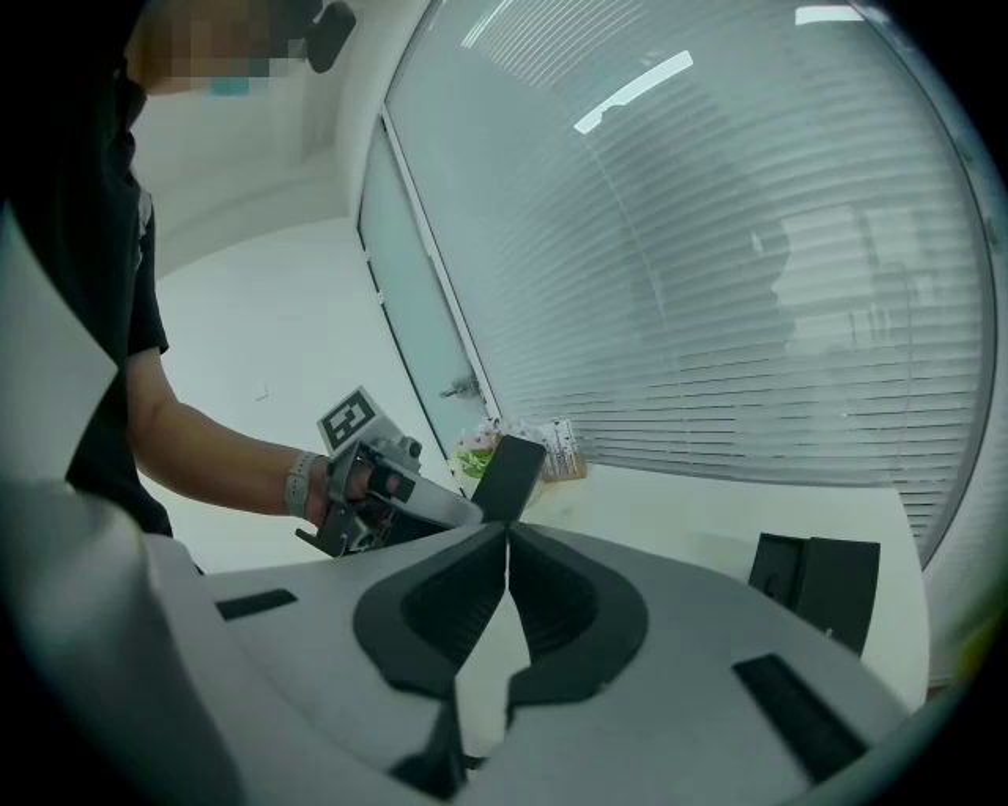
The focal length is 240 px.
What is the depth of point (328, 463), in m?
0.176
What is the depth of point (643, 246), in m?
0.299
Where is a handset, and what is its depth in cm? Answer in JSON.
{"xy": [509, 471], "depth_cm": 20.2}
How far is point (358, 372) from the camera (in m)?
1.345
